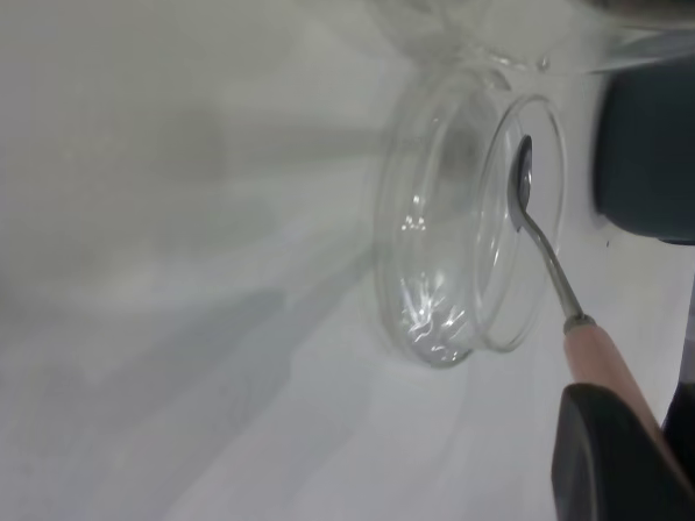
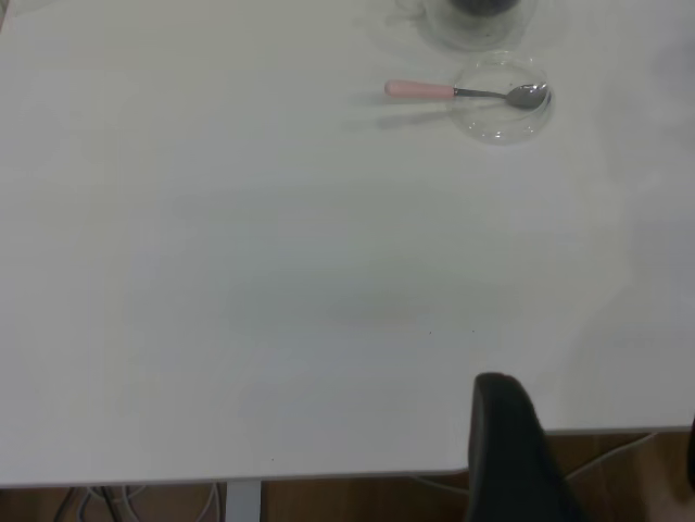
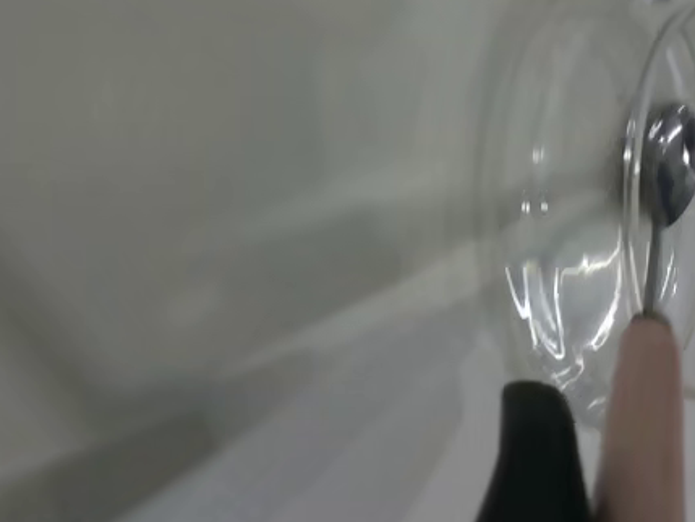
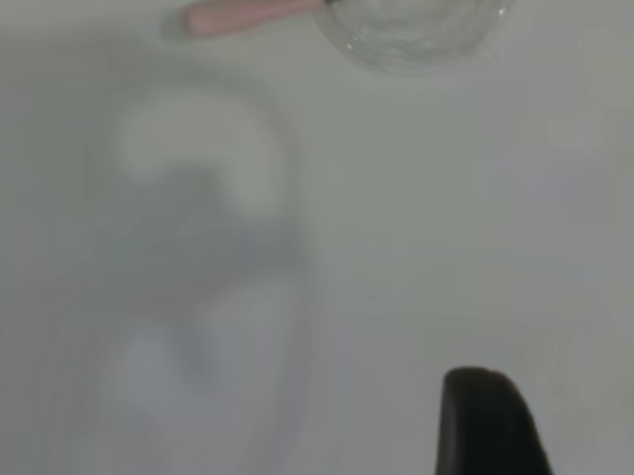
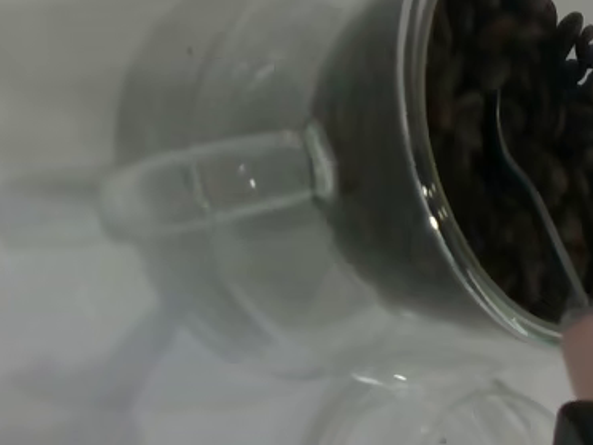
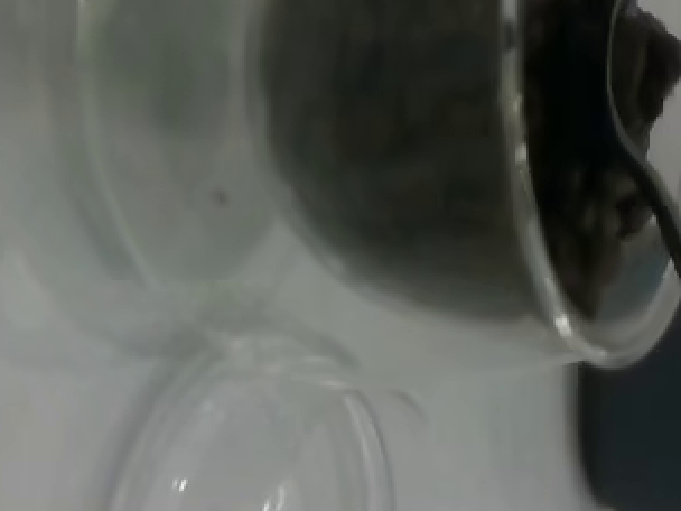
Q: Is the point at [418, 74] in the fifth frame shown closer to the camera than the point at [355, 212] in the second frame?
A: yes
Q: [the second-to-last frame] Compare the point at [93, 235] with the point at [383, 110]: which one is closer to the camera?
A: the point at [383, 110]
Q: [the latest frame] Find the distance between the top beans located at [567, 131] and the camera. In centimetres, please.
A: approximately 21.1 cm
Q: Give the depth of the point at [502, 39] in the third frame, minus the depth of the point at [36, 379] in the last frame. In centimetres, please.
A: -3.6 cm
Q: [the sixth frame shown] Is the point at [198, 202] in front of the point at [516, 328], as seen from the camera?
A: no
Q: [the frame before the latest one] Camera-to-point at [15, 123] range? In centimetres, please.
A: approximately 21.0 cm
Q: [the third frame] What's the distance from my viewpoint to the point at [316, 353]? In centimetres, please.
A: approximately 14.3 cm
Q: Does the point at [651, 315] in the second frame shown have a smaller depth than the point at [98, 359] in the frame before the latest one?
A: no
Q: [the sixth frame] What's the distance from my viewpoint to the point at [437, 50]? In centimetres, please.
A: approximately 18.4 cm
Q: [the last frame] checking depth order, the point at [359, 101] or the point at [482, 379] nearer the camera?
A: the point at [359, 101]
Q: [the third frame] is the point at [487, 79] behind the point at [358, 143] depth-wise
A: yes
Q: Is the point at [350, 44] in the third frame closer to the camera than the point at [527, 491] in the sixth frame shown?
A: yes
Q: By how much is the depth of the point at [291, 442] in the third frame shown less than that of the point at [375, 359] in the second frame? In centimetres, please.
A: 33.9 cm
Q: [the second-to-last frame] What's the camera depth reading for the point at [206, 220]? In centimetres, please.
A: approximately 23.5 cm
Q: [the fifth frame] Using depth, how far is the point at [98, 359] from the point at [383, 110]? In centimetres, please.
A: approximately 8.5 cm
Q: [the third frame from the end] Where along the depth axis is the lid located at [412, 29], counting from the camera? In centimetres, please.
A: approximately 44.1 cm
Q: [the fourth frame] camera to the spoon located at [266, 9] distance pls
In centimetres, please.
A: approximately 39.6 cm
